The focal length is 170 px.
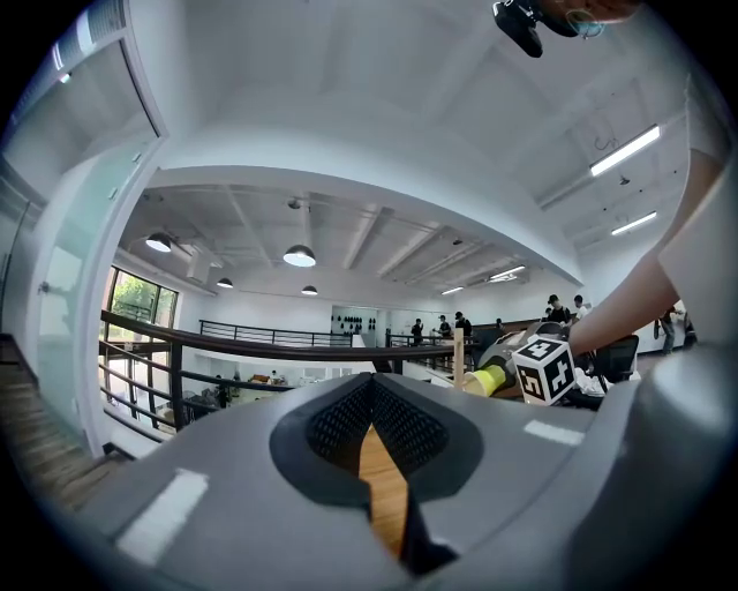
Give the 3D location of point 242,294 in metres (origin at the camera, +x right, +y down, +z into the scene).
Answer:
(-4.788, 0.179, 5.619)

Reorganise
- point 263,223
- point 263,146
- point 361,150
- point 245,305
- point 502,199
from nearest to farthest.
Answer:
point 263,146
point 361,150
point 502,199
point 263,223
point 245,305

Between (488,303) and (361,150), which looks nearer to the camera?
(361,150)

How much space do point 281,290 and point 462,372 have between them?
21.887 feet

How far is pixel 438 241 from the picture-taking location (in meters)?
4.50

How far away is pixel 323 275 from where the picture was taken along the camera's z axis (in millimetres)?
6577

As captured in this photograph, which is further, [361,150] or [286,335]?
[286,335]

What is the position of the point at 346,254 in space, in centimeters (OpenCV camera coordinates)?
(-82.2, -119.4, 569.4)

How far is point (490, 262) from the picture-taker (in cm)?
512.6

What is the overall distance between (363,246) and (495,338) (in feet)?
15.12

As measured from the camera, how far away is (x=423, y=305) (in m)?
7.26

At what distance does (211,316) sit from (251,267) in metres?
2.47

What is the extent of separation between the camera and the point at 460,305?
22.633 ft

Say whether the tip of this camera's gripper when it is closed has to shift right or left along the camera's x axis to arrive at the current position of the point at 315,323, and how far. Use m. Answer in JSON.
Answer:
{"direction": "left", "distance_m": 2.114}

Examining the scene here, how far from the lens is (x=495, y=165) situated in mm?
2154

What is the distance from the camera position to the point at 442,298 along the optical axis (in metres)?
7.43

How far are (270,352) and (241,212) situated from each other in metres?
3.71

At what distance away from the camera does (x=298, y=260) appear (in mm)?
2619

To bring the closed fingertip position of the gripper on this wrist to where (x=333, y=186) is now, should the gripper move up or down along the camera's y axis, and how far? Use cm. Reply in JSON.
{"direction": "up", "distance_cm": 84.5}

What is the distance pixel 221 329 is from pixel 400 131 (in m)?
7.59

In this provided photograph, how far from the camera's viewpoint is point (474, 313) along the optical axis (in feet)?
20.59

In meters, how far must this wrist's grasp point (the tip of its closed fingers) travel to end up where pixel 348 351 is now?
0.90

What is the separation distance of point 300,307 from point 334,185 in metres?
5.79

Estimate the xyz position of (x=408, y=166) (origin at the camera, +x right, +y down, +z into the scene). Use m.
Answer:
(0.348, -1.141, 1.389)

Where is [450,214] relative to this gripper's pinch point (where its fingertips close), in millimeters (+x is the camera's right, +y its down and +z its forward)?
(714, -748, 1321)

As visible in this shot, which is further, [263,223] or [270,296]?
[270,296]

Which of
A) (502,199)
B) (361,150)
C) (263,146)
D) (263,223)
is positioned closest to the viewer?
(263,146)
